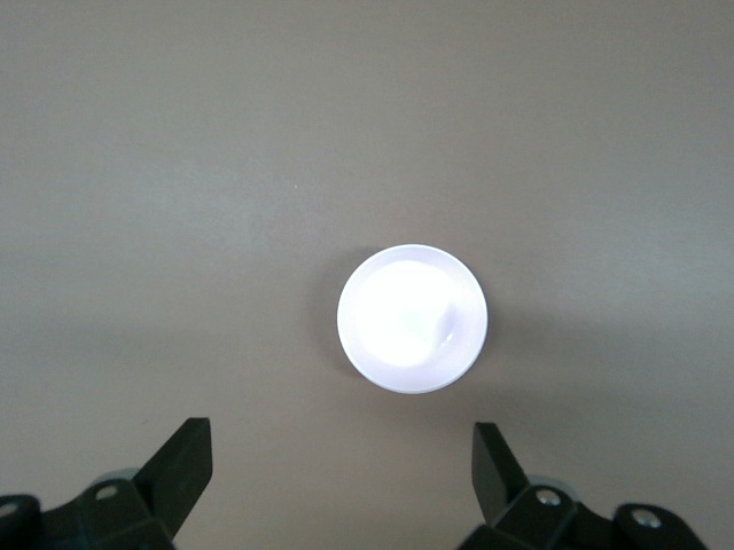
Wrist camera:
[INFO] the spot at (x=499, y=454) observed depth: 12.6 cm
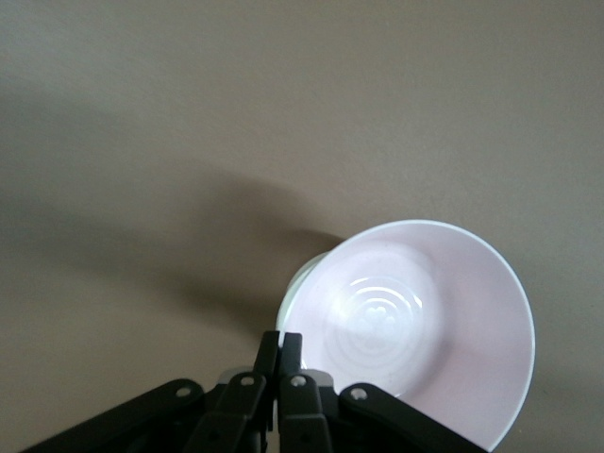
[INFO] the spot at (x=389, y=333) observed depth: 19.0 cm
